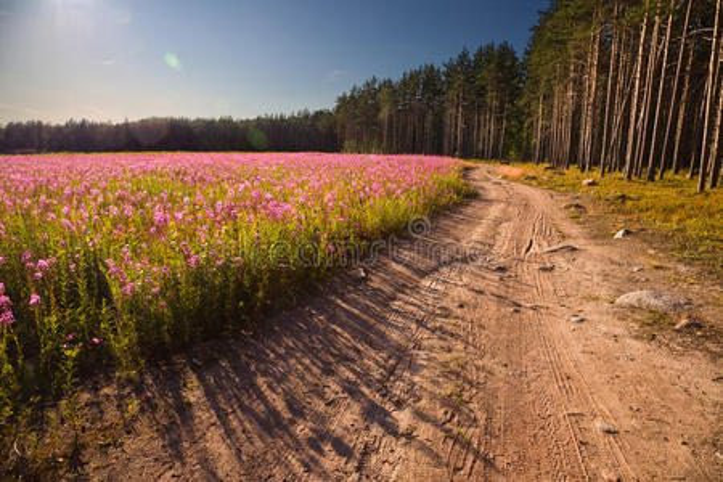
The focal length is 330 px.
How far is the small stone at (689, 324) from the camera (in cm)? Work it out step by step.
Edge pixels: (673, 328), (700, 324)
Actual size ≈ 31.3 cm
Size in the image = √((700 − 673)² + (328 − 324)²) = 27 px
Distance = focal length × actual size ÷ size in the image = 330 × 31.3 ÷ 27 = 382.6 cm
